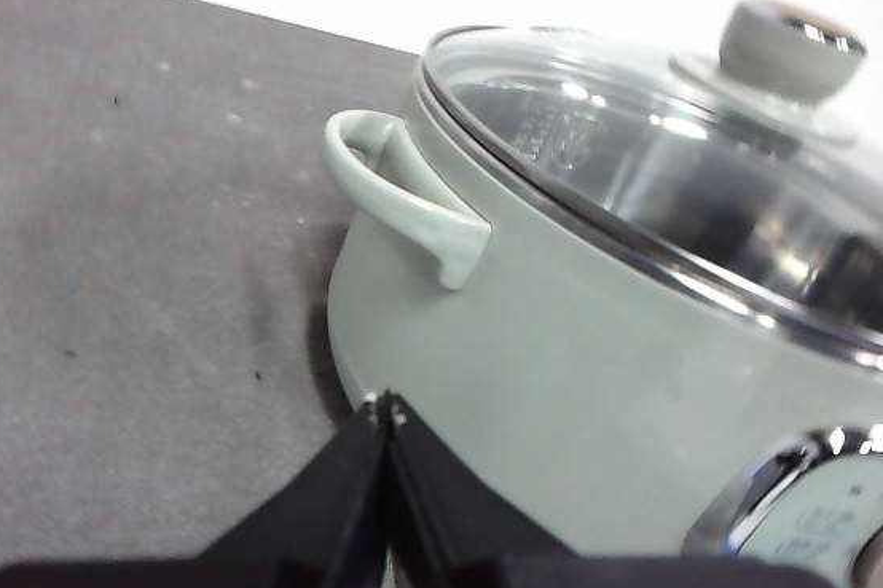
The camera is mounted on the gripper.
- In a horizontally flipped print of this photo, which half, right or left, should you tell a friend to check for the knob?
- left
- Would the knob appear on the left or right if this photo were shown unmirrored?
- right
